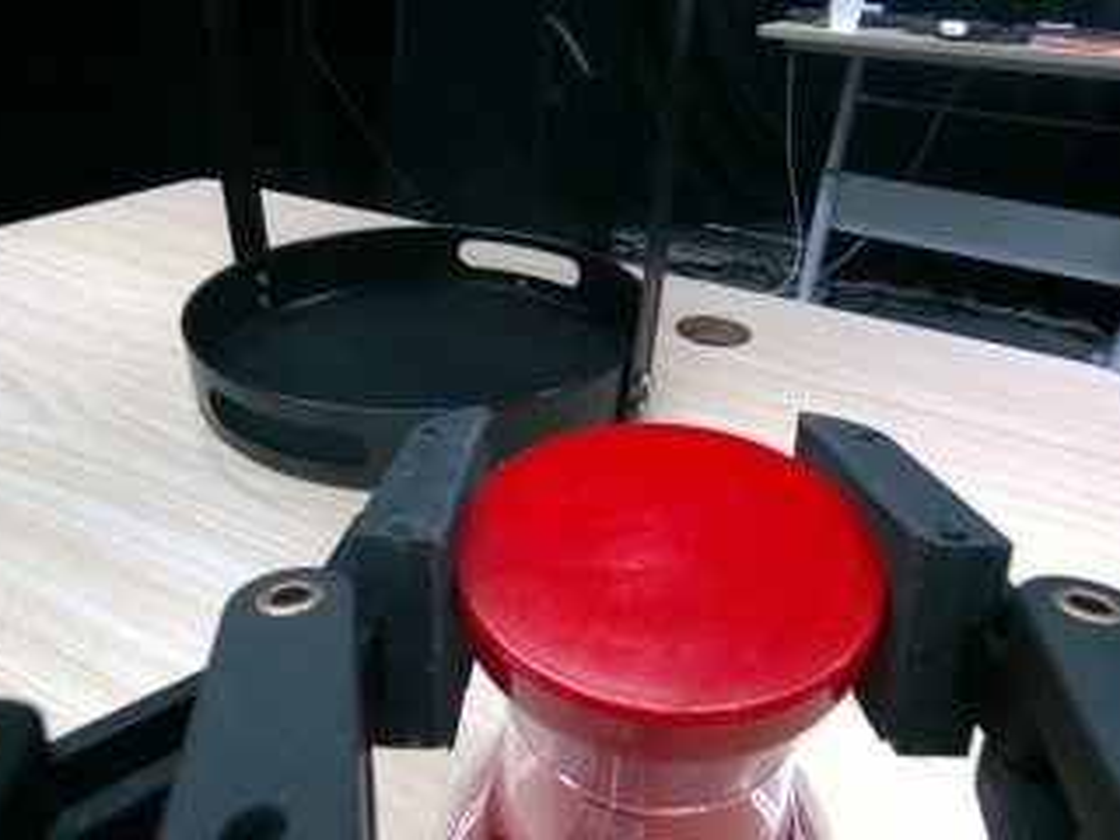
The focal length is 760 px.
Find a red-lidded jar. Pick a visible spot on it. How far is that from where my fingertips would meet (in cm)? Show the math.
Where the fingertips would meet: at (633, 463), depth: about 11.2 cm
Red-lidded jar: at (670, 568), depth: about 7.5 cm
Ahead = object depth - fingertip depth = 7.5 - 11.2 = -3.7 cm
Right of the fingertips: about 0.1 cm
Down from the fingertips: about 0.8 cm
Total distance = sqrt(ahead^2 + right^2 + down^2) = sqrt((-3.7)^2 + 0.1^2 + 0.8^2) = 3.8 cm
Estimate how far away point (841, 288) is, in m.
2.192
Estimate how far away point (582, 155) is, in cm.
197.8
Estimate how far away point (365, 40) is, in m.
1.717
